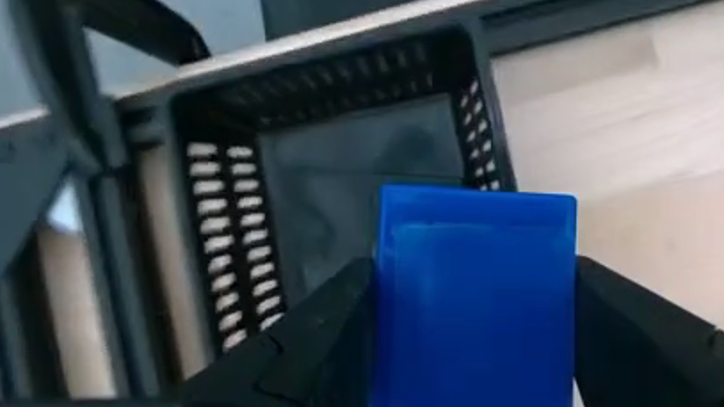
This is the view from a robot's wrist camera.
pixel (x=637, y=171) distance to camera (cm)	21.7
the blue block at (x=472, y=331) to pixel (x=637, y=171) straight line (cm)	15.7
straight-line distance pixel (x=689, y=274) to the black tray at (x=337, y=162) (cm)	14.6
pixel (x=427, y=194) to pixel (x=673, y=198) dist (cm)	16.2
range to the black tray at (x=337, y=162) (cm)	24.1
